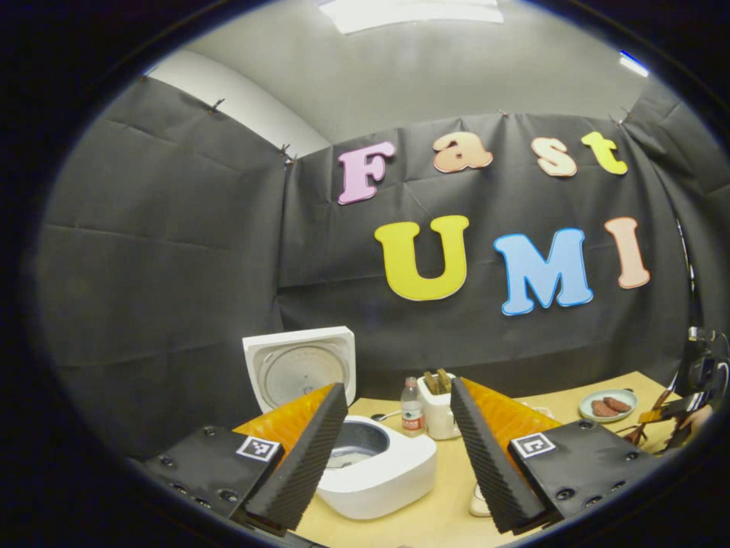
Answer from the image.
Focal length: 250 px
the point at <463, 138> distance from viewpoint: 924 millimetres
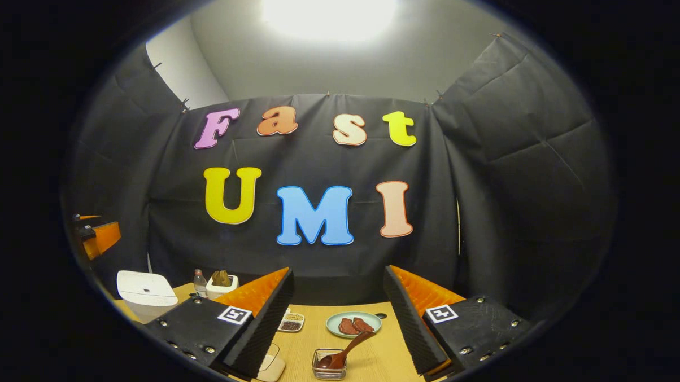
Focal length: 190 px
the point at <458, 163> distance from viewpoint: 868 millimetres
